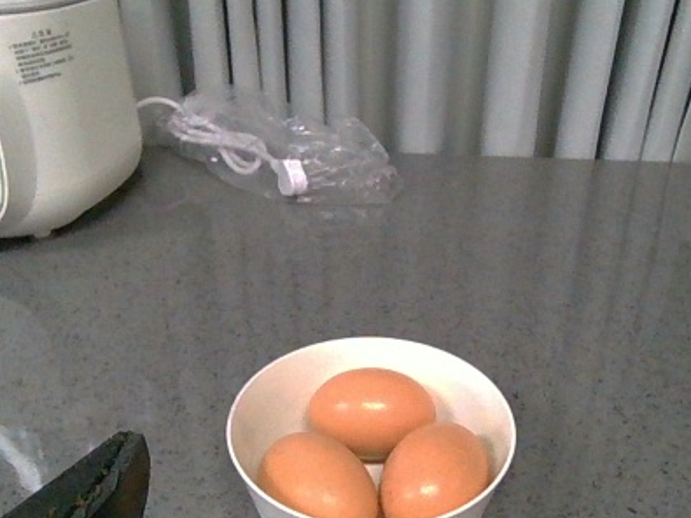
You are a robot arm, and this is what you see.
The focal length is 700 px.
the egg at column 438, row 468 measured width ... 1.7 inches
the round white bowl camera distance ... 12.5 inches
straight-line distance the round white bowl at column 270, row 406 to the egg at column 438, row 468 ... 3.5 inches
